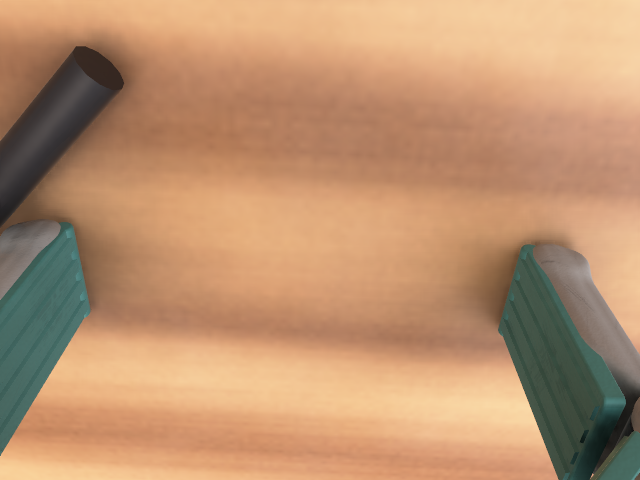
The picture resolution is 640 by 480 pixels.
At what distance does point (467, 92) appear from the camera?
111mm

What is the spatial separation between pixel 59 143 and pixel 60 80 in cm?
1.2

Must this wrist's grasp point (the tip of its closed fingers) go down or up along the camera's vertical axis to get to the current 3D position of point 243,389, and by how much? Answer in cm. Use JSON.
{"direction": "down", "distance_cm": 3.1}

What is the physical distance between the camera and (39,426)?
16.4cm

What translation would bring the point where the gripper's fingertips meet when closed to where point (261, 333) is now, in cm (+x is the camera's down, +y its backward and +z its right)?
(1.5, -0.9, -0.8)

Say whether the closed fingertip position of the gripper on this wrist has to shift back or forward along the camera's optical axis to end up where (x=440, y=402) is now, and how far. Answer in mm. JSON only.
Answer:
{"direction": "forward", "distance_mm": 21}

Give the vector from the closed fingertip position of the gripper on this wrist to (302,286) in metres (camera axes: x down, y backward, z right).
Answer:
(0.003, -0.001, 0.002)

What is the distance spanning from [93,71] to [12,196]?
0.102ft

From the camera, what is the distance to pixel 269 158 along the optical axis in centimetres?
11.9

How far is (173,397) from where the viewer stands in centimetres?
15.7

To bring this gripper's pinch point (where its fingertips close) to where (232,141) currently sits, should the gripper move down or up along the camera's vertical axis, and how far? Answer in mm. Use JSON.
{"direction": "up", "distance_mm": 27}

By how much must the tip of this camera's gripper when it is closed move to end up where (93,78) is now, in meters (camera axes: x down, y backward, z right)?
(-0.035, 0.035, -0.032)

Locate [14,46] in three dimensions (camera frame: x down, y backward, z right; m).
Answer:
(-0.035, -0.108, -0.055)

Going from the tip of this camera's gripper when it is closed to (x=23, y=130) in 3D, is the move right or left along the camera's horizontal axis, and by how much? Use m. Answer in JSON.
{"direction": "left", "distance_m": 0.047}

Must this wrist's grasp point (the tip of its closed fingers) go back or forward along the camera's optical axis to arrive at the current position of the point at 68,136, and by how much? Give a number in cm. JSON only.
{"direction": "back", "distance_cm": 2.8}

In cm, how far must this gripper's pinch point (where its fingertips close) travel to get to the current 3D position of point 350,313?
1.7

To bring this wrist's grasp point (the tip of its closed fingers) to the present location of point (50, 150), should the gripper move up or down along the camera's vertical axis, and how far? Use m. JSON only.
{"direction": "up", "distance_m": 0.024}

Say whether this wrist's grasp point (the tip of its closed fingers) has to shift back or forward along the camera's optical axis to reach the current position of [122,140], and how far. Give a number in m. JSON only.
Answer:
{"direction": "back", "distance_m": 0.019}

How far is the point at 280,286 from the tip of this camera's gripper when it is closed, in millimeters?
4
